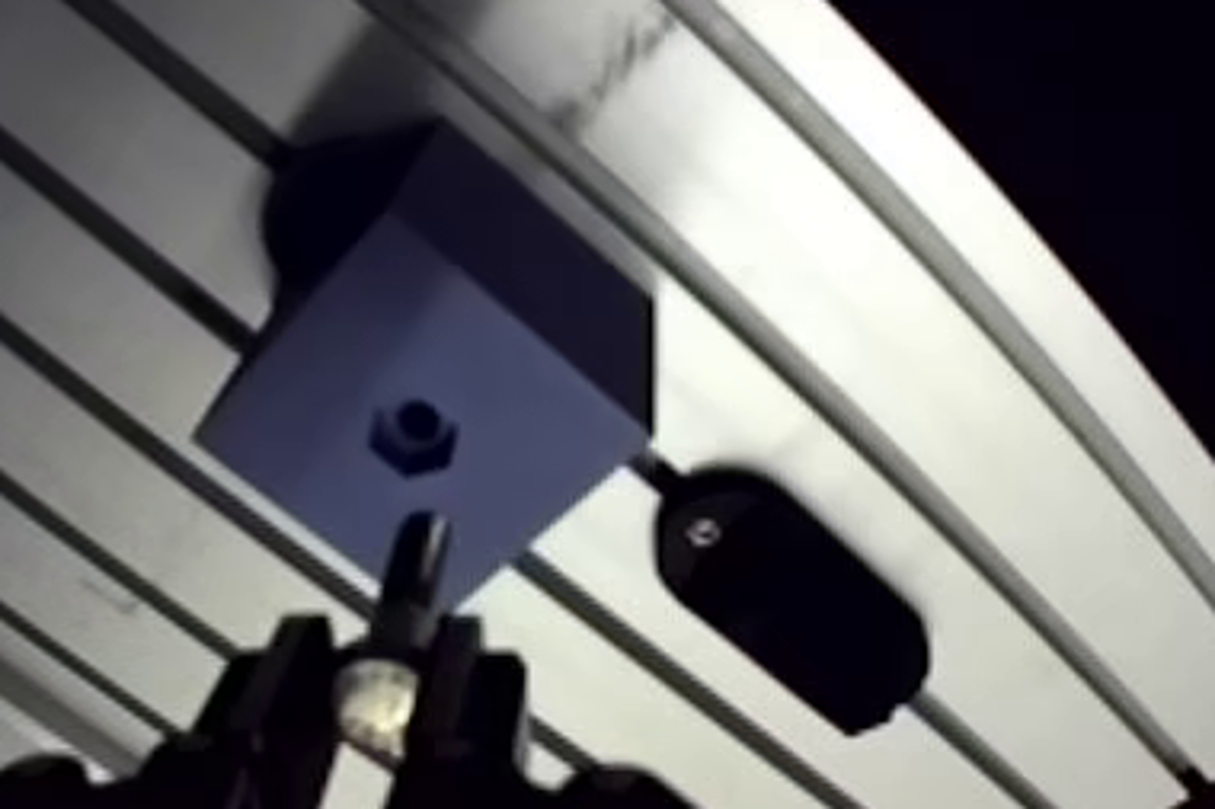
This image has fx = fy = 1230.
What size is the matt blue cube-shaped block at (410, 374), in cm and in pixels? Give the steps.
Physical size ≈ 9.4 cm
Opposite edges: (295, 513), (547, 211)
Size in pixels = √((547 - 295)² + (513 - 211)²) = 393 px
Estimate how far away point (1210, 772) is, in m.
0.408
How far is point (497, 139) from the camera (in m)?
0.294
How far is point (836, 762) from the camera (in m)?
0.411
